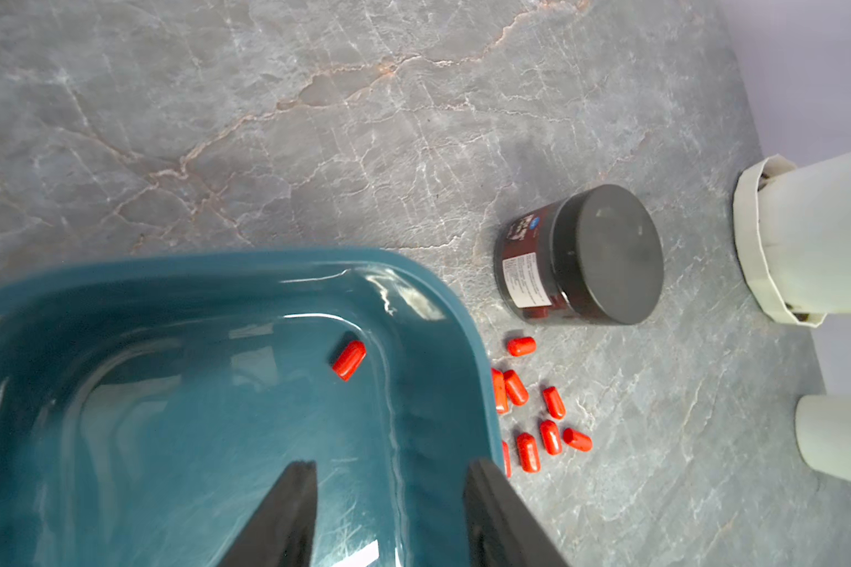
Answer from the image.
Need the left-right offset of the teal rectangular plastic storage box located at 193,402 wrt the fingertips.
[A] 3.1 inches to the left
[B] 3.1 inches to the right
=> [A] 3.1 inches to the left
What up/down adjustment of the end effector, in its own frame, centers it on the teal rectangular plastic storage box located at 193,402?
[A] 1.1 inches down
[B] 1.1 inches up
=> [A] 1.1 inches down
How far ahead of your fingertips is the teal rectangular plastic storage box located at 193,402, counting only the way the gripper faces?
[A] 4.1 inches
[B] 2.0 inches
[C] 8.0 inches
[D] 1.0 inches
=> [B] 2.0 inches
